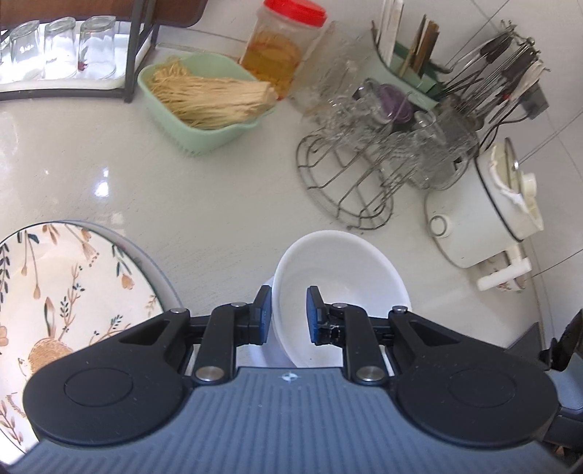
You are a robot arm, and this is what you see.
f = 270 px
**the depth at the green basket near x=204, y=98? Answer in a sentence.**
The green basket near x=204, y=98 sits about 24.8 cm away.

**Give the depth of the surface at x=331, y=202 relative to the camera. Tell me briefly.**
34.7 cm from the camera.

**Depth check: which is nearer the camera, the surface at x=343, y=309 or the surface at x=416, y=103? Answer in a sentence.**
The surface at x=343, y=309 is closer.

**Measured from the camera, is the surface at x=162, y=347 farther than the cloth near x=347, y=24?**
I can't spot any cloth.

